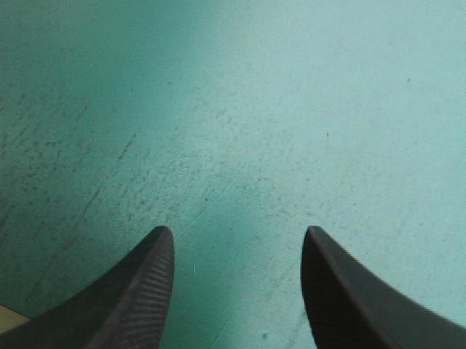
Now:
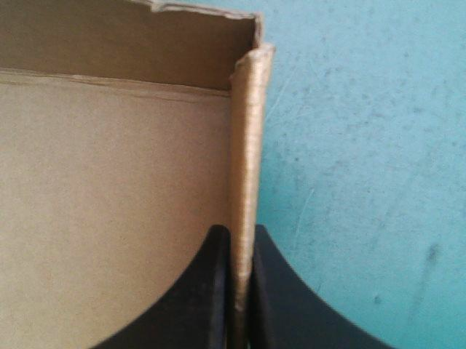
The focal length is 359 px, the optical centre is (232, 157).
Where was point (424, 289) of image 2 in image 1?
[296, 335]
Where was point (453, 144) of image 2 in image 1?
hidden
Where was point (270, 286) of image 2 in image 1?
on the gripper
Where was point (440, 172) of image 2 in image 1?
hidden
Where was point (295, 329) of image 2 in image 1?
on the gripper
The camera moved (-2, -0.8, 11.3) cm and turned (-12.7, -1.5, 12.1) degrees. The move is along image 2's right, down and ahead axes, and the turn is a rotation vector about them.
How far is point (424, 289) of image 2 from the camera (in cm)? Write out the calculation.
Match in image 1: (296, 335)
Lens distortion: small
With the camera's turn undone = (296, 335) rotated by (12.7, 1.5, -12.1) degrees = (326, 229)
Disparity in x = 326 - 424 = -98 px
Pixels from centre = 326 - 232 = 94 px
Depth = (focal length × move right - pixels from centre × move ahead) / disparity = (359 × (-2) - 94 × 11.3) / (-98) = (-718 - 1062.2) / (-98) = -1780.2 / (-98) = 18.2 cm
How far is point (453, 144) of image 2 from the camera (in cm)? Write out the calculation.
Match in image 1: hidden, so can't triangulate
Estimated depth ≈ 17.7 cm
